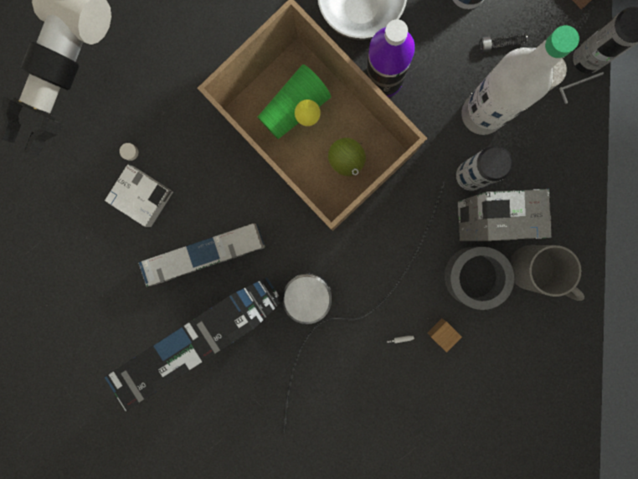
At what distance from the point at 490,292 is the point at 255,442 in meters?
0.492

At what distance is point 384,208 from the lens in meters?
0.824

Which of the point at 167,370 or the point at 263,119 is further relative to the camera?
the point at 263,119

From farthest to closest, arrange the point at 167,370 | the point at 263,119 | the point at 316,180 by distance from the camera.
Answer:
the point at 316,180, the point at 263,119, the point at 167,370

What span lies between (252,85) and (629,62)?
2.253ft

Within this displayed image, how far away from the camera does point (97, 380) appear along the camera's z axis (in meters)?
0.849

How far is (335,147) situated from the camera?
0.770 m

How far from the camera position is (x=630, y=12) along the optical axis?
674 millimetres

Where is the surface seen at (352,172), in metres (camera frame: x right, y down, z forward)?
(0.056, -0.112, 0.780)

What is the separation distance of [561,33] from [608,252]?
538 millimetres

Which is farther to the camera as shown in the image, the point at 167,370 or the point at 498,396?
the point at 498,396

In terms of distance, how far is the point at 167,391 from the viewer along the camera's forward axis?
2.764 ft

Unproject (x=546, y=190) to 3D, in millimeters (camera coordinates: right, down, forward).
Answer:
(321, -70, 654)

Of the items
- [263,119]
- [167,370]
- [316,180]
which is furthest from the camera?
[316,180]

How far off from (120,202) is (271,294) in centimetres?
31.3

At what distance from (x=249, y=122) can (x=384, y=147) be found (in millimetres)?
244

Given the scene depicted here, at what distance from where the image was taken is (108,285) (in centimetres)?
84.8

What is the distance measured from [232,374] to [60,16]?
628mm

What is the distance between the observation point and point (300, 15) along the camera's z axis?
720 millimetres

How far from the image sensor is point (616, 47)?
2.299 feet

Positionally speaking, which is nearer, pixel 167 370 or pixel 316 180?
pixel 167 370

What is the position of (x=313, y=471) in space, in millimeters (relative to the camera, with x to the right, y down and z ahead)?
(-9, 411, 829)

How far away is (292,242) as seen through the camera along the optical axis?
32.76 inches
